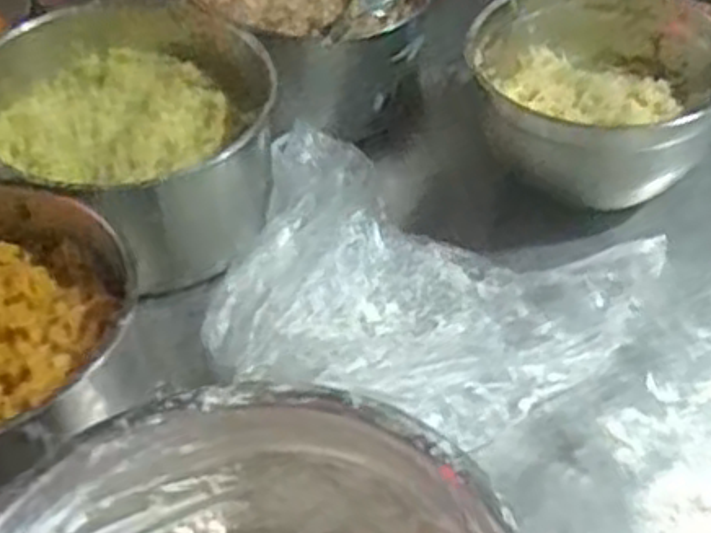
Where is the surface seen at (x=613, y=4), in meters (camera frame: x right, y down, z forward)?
(0.216, -0.219, 0.850)

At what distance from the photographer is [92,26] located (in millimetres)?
823

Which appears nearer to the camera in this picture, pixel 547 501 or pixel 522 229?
pixel 547 501

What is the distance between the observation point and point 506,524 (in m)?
0.495

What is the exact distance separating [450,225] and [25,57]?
346 millimetres

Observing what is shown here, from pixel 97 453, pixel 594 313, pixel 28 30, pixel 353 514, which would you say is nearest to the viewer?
pixel 97 453

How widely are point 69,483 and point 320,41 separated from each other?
398 millimetres

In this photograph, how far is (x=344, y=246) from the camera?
2.453 feet

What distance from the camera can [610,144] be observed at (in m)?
0.731

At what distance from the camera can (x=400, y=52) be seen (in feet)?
2.774

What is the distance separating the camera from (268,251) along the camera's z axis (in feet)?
2.464

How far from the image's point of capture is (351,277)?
74.0 centimetres

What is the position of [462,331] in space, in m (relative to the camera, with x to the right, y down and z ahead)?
(0.076, 0.047, 0.726)

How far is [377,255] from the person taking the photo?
0.777 metres

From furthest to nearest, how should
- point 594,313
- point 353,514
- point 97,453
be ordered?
point 594,313 > point 353,514 > point 97,453

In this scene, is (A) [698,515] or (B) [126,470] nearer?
(B) [126,470]

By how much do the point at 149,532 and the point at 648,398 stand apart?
0.338 metres

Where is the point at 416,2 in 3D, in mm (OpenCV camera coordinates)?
(51, -216, 853)

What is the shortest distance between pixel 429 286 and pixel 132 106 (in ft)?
0.869

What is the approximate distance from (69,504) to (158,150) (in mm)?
304

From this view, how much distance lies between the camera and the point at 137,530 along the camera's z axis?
58.0cm

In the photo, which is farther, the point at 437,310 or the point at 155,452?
the point at 437,310

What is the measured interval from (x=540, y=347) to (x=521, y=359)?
2.2 cm
